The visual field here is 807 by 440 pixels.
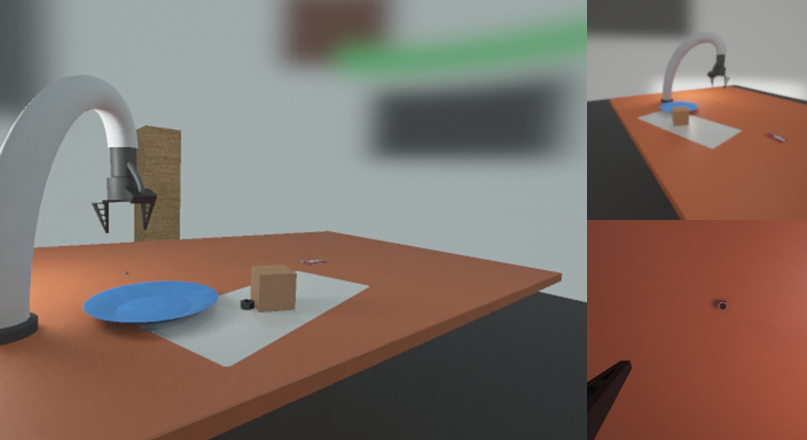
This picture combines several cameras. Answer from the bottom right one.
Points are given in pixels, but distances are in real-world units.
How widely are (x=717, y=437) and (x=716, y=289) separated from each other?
222 mm

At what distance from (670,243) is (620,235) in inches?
1.77

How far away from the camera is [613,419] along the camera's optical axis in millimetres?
295

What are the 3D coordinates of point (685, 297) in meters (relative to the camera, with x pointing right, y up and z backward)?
(-0.011, 0.034, -0.202)

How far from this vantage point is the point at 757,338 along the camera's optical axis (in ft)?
0.693

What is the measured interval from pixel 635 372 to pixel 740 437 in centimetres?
17.9

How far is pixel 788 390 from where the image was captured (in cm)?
23.7

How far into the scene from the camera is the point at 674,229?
0.579ft

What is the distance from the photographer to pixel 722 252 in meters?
0.178

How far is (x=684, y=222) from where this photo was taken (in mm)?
173

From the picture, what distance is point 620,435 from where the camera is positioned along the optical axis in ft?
1.014

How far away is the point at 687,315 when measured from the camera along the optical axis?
0.210 meters

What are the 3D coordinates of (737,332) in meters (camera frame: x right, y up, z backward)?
(0.045, -0.003, -0.211)

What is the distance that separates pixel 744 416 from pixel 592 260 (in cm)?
25.7

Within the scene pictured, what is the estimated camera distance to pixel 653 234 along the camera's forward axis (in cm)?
18.1

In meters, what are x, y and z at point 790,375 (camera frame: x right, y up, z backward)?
(0.116, -0.056, -0.227)

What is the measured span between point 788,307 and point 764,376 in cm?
9.1
